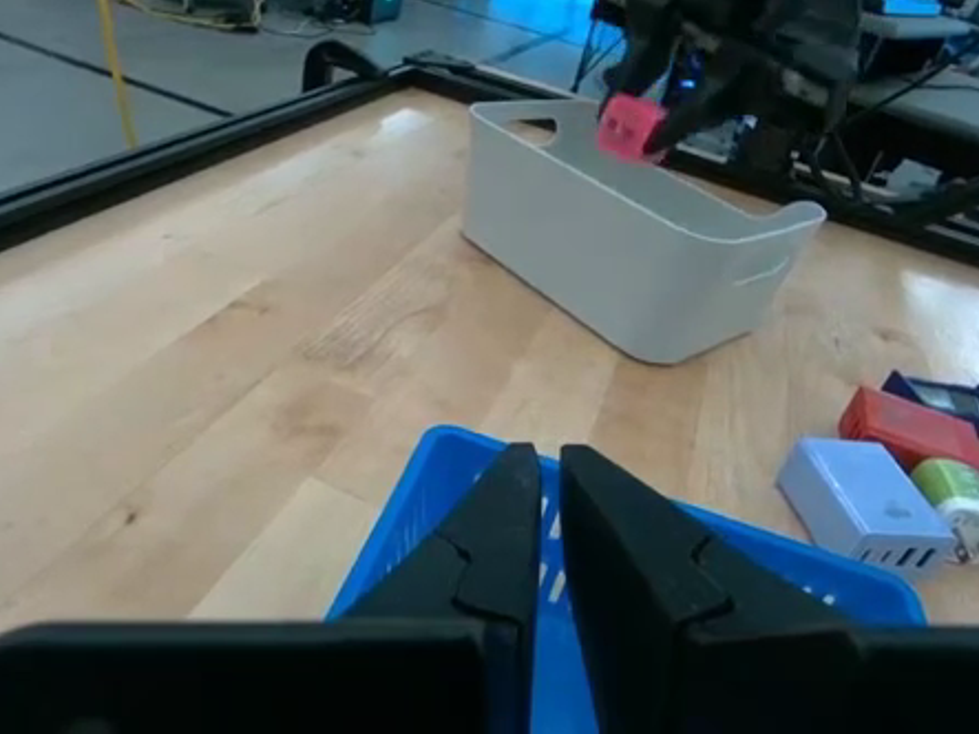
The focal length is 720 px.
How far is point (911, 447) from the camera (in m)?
0.339
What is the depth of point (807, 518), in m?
0.315
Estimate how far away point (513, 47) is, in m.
4.780
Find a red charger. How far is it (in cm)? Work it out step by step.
Pixel: (628, 124)
Edge pixels: (626, 160), (642, 98)
Size in the image = √((642 − 626)² + (160 − 98)²) = 64 px
Physical size ≈ 3.9 cm
Depth = focal length × physical size / size in the image = 720 × 3.9 / 64 = 43.9 cm
